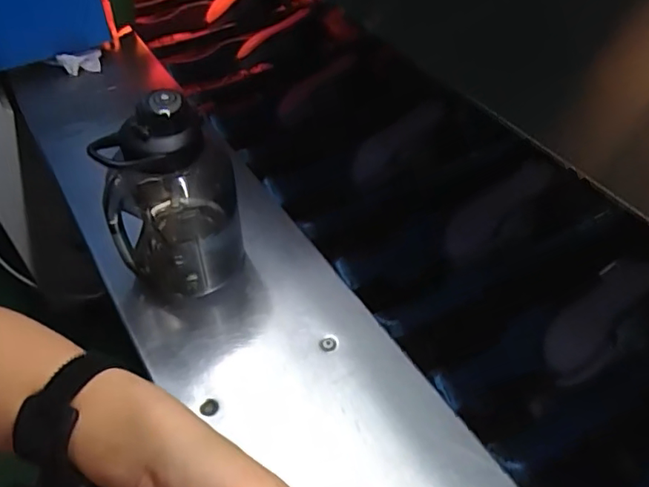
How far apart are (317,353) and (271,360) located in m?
0.048

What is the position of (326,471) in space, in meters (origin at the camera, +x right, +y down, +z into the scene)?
(0.002, 0.205, 0.499)

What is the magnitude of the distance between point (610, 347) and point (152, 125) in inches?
20.92

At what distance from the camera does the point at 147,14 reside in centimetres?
127.4

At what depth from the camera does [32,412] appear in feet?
0.891

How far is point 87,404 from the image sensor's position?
268mm

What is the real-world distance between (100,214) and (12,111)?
1.333 ft

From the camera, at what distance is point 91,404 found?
0.267m

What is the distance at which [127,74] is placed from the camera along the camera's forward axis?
3.211ft

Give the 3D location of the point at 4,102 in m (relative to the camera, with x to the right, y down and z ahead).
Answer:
(-0.569, -0.250, 0.968)

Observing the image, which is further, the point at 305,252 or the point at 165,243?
the point at 305,252

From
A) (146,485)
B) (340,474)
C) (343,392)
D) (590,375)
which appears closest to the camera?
(146,485)

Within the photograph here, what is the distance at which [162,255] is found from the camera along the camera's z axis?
629 mm

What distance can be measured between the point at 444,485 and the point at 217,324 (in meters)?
0.279

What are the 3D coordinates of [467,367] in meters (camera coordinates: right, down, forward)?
(0.159, 0.138, 0.620)

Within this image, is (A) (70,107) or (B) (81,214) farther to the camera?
(A) (70,107)

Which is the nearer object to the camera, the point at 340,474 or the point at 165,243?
the point at 340,474

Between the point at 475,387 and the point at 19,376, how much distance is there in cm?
46.6

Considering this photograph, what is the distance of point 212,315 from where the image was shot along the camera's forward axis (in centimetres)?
61.2

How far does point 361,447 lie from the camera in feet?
1.691

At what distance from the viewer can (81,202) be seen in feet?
2.493

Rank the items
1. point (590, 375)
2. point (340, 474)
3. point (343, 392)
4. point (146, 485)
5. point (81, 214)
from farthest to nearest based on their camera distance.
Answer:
1. point (81, 214)
2. point (590, 375)
3. point (343, 392)
4. point (340, 474)
5. point (146, 485)

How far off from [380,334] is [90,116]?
0.592 metres
